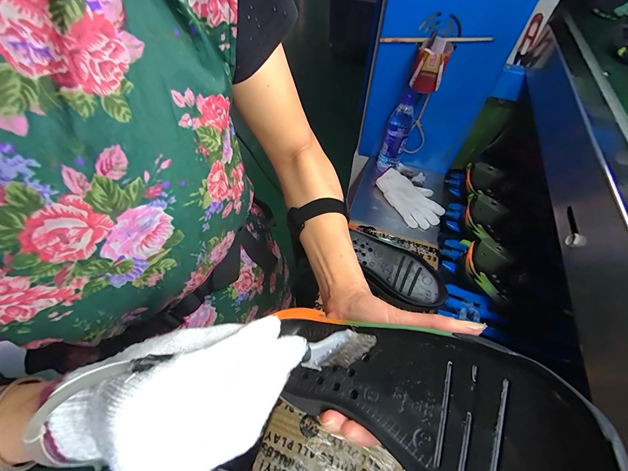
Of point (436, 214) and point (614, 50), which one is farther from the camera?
point (436, 214)

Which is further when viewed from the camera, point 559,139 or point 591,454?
point 559,139

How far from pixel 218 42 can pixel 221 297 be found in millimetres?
271

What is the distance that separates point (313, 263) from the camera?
1.072ft

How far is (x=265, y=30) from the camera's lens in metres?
0.227

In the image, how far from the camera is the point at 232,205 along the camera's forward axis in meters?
0.259

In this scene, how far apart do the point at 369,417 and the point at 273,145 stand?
287mm

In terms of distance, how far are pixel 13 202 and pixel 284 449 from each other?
49.5 cm

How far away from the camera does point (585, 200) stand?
31.8 cm

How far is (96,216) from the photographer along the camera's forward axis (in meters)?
0.157

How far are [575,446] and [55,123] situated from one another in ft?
0.953

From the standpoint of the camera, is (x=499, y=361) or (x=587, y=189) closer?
(x=499, y=361)

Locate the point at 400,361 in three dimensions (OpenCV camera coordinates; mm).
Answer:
(66, 96, 212)

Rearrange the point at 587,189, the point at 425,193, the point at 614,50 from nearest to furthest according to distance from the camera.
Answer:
the point at 587,189 → the point at 614,50 → the point at 425,193

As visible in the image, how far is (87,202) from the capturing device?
15.0cm

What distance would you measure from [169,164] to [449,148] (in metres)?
0.816

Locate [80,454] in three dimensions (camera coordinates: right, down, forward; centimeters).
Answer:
(-15.0, 14.2, 18.0)

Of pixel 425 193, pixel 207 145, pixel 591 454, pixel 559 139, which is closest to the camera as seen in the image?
pixel 591 454

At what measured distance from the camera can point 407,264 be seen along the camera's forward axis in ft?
1.993

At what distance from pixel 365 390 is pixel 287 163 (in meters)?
0.271

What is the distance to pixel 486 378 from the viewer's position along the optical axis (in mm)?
179

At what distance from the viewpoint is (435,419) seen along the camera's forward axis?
0.180 metres

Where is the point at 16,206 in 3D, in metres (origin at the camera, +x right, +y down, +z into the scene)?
(-0.140, -0.014, 0.130)
